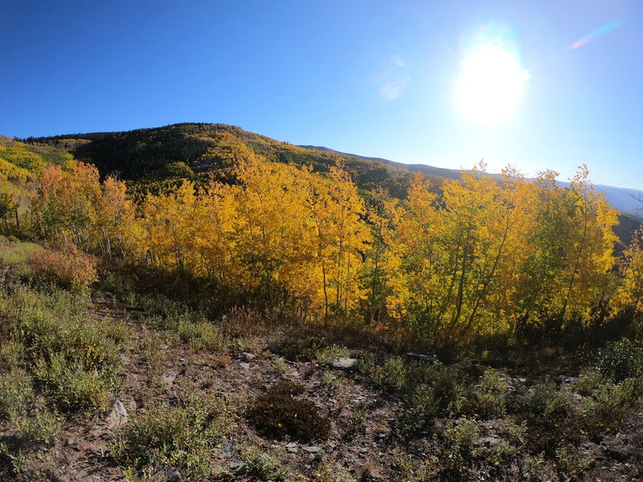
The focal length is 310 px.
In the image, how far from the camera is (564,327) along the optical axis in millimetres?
14708

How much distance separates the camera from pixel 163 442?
448 cm

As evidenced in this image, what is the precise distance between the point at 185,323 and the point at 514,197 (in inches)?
561

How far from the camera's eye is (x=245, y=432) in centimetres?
557

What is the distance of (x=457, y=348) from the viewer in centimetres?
1166

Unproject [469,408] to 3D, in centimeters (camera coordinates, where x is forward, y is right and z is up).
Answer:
(697, 331, -374)

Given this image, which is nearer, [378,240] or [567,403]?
[567,403]

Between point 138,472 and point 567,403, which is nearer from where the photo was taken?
point 138,472

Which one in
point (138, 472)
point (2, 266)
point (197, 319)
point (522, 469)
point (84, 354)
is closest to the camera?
point (138, 472)

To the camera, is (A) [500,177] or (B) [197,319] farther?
(A) [500,177]

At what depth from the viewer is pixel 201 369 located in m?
7.45

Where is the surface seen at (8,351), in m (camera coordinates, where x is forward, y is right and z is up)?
(5.69, -5.75, -2.03)

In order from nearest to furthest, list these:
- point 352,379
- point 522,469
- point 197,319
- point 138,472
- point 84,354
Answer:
point 138,472, point 522,469, point 84,354, point 352,379, point 197,319

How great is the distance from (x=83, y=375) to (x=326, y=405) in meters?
4.68

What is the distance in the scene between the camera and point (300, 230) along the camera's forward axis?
16.1m

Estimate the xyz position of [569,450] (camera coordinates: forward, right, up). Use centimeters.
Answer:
(553, 438, -370)

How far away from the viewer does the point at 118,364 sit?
624 centimetres

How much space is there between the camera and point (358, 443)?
19.1ft

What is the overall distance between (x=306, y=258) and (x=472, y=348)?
8.00m

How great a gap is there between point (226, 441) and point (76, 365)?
3.13 m

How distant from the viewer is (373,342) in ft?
37.0

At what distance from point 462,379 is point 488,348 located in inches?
178

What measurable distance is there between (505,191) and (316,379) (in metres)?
11.6
